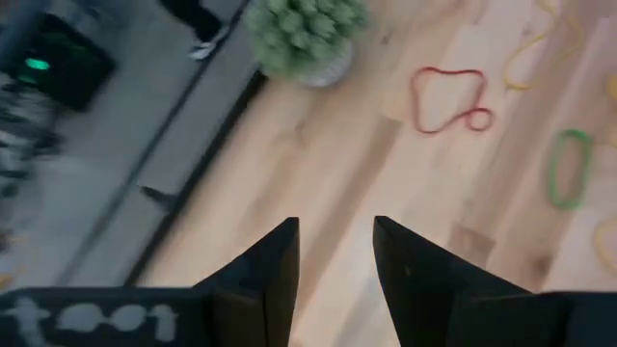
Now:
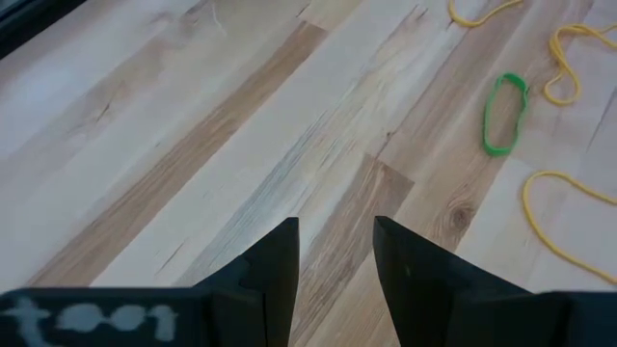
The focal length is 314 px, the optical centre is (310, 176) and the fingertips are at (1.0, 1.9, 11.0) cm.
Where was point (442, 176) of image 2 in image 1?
[519, 233]
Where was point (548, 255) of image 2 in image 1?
out of view
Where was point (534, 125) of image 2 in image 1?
[601, 174]
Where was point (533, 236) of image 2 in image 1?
[611, 276]
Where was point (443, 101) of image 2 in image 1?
[511, 165]
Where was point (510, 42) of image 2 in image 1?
[567, 95]
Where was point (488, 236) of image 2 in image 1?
[568, 280]
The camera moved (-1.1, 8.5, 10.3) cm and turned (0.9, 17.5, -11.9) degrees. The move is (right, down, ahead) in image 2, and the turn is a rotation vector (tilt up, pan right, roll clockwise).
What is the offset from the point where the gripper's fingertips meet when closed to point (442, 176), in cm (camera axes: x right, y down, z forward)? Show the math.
Same point in image 1: (519, 233)
Lens distortion: small
Corrected for the turn = (519, 233) rotated by (-0.9, -17.5, 11.9) degrees = (388, 258)
Shift in y = 258 - 176 = 82 px
Pixels from centre = 258 - 176 = 82 px
Depth = (focal length × move down - pixels from centre × move ahead) / shift = (314 × 8.5 - 82 × 10.3) / 82 = (2669 - 844.6) / 82 = 1824.4 / 82 = 22.2 cm
Right of the camera = (x - centre x) × depth / focal length = (442 - 310) × 22.2 / 314 = 9.3 cm
Down from the camera = (y - centre y) × depth / focal length = (176 - 176) × 22.2 / 314 = 0.0 cm
Offset = (right, down, depth) - fingertips = (9.3, 0.0, 22.2) - (1.0, 1.9, 11.0) = (8.3, -1.9, 11.2) cm
Between the fingers? no
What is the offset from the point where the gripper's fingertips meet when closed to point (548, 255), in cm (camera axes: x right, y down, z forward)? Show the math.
Same point in image 1: out of view, so can't triangulate
Depth by eye ≈ 19.6 cm
Right of the camera ≈ 15.1 cm
Down from the camera ≈ 5.0 cm
Offset = (right, down, depth) - fingertips = (15.1, 5.0, 19.6) - (1.0, 1.9, 11.0) = (14.1, 3.1, 8.6) cm
Between the fingers? no
